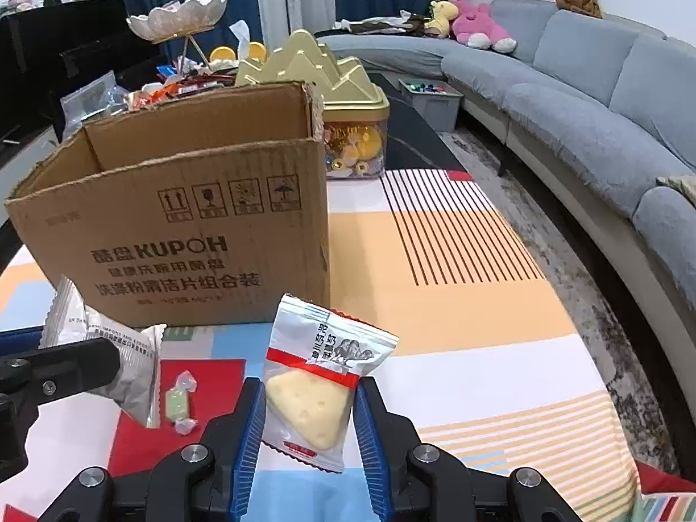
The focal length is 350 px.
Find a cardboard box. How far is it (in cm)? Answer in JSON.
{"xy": [178, 212], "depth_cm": 19.3}
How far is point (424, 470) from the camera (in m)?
0.07
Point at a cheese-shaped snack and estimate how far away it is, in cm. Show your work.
Pixel: (311, 402)
Opposite edges: (294, 428), (319, 375)
Size in pixels = sqrt((319 - 294)**2 + (428 - 375)**2) = 59 px
Physical size ~ 2.0 cm
Distance = focal length * physical size / size in pixels = 350 * 2.0 / 59 = 11.9 cm
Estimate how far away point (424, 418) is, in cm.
21.2
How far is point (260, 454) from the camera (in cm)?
20.4
